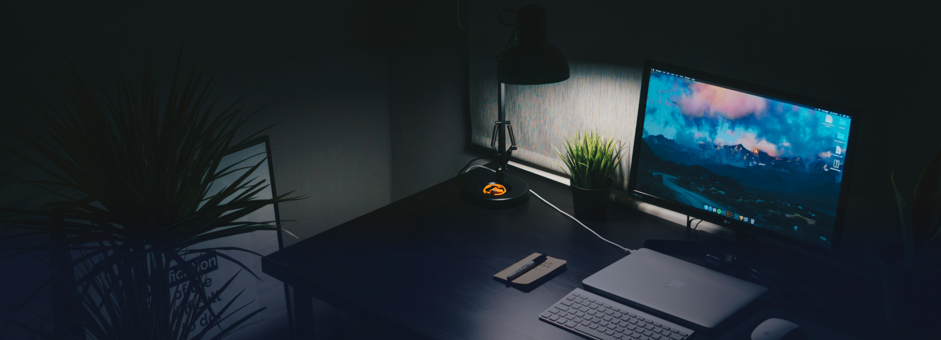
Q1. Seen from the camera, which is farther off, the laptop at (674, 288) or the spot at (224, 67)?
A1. The spot at (224, 67)

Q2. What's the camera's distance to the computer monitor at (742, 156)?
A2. ~1.53 m

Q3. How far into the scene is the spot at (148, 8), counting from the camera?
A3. ~1.90 m

